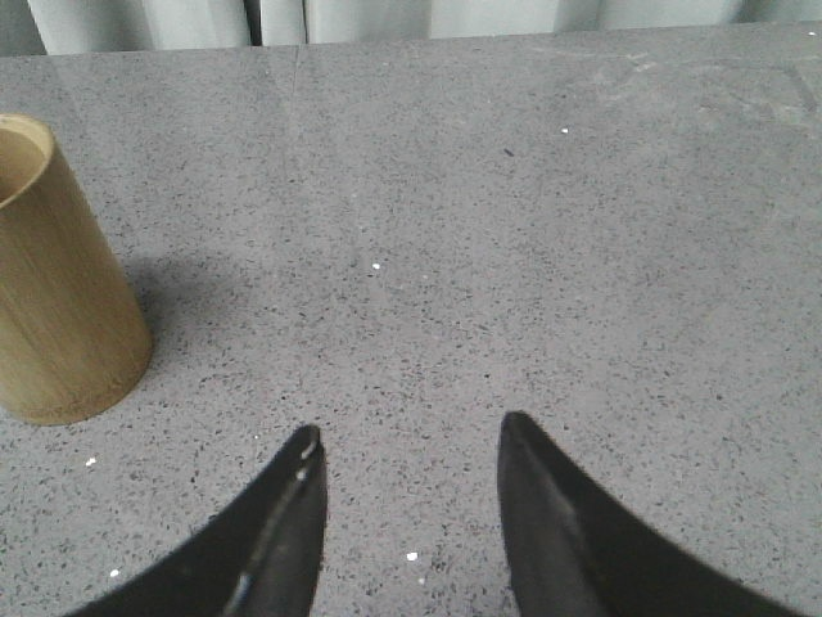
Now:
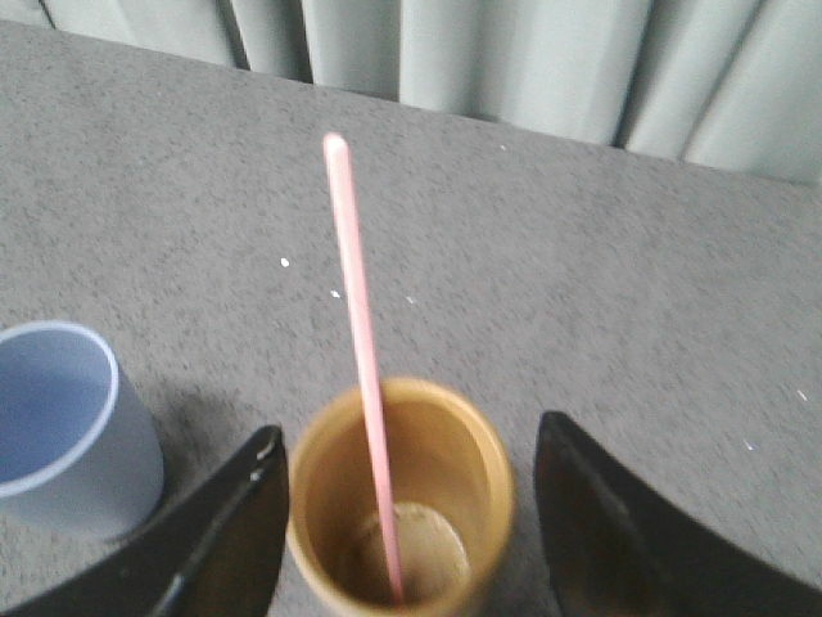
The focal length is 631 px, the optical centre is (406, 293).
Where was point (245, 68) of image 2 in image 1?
out of view
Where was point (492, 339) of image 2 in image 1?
[150, 189]
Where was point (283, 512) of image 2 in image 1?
on the gripper
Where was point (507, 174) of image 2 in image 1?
[155, 79]
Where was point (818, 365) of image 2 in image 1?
[421, 139]
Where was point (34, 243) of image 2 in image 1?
out of view
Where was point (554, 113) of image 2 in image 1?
[185, 26]
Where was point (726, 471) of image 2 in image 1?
[355, 218]
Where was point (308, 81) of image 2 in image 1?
out of view
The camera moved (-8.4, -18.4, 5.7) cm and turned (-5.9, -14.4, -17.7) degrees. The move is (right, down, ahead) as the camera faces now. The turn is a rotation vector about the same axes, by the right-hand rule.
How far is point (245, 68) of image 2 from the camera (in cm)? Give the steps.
Same point in image 1: out of view, so can't triangulate
Depth by eye: about 60.0 cm
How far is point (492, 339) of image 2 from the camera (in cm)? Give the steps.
Same point in image 1: (150, 189)
Lens distortion: small
Corrected for the turn = (150, 189) rotated by (5.9, 14.4, 17.7) degrees = (365, 82)
Shift in y = 82 - 339 = -257 px
Pixels from centre = 82 - 293 = -211 px
Depth = (focal length * move down - pixels from centre * move ahead) / shift = (631 * (-18.4) - (-211) * 5.7) / (-257) = (-11610.4 - (-1202.7)) / (-257) = -10407.7 / (-257) = 40.5 cm
